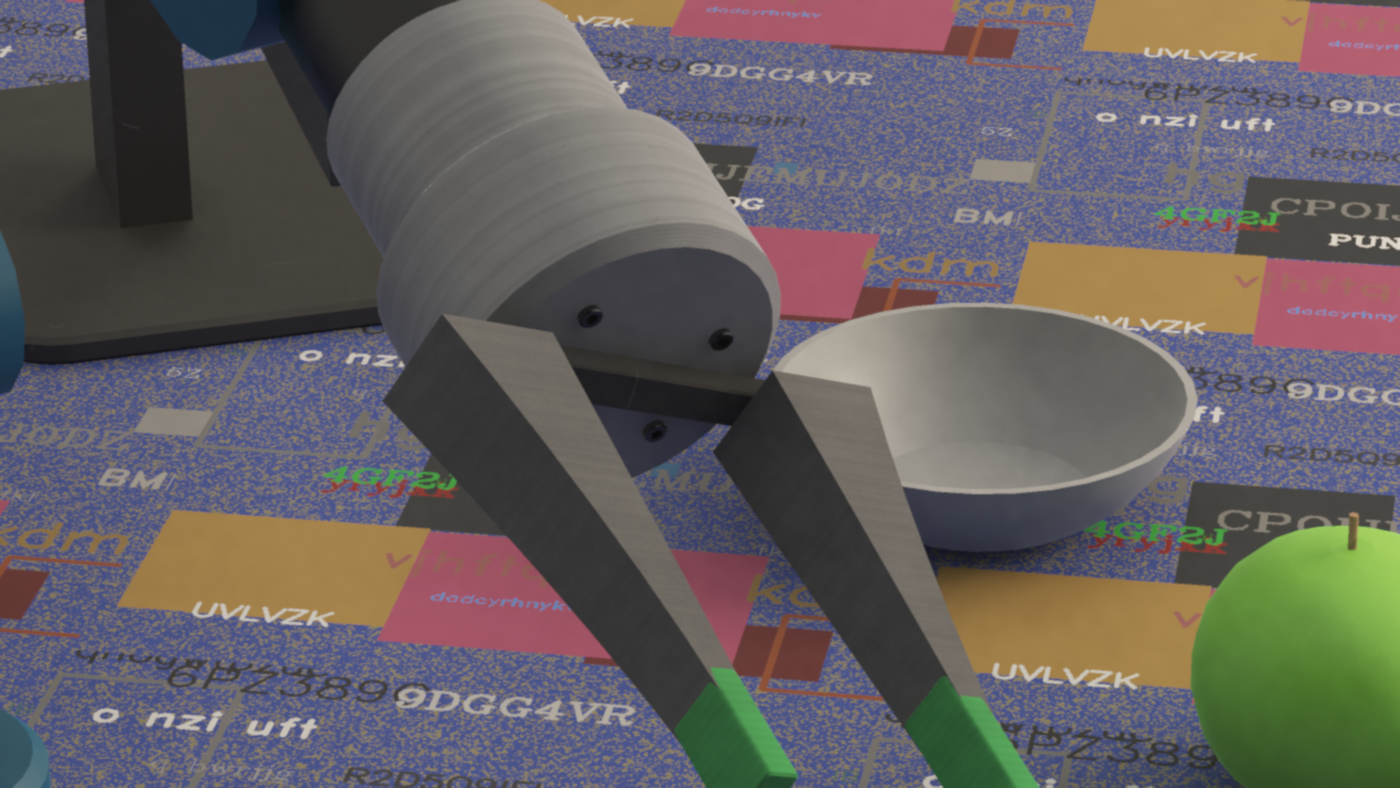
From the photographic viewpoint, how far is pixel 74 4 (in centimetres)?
185.9

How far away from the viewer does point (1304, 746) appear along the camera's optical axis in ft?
4.163

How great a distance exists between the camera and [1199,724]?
1356mm

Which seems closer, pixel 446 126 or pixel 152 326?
pixel 446 126

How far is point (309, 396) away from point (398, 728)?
21.7 cm

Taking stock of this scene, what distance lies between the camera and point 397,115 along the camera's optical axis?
3.121 ft

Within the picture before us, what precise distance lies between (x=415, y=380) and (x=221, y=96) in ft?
2.855

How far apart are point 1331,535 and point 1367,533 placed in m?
0.010

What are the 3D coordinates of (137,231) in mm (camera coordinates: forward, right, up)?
(1643, -192, 56)

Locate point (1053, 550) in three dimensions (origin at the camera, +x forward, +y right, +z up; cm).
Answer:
(145.0, 10.7, -4.7)

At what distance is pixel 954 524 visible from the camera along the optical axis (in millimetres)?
1414

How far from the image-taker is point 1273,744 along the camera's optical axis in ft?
4.177

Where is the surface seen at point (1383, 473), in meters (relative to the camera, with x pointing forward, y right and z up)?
(1.493, 0.212, -0.025)

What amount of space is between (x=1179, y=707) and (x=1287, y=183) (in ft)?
1.227

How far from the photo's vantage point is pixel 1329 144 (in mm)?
1724

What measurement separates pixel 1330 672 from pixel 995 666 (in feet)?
0.484

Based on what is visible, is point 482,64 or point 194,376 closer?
point 482,64

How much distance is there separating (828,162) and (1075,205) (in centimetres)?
9.4

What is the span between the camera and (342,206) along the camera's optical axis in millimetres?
1660

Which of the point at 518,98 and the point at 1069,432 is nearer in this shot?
the point at 518,98

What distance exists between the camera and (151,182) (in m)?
1.641
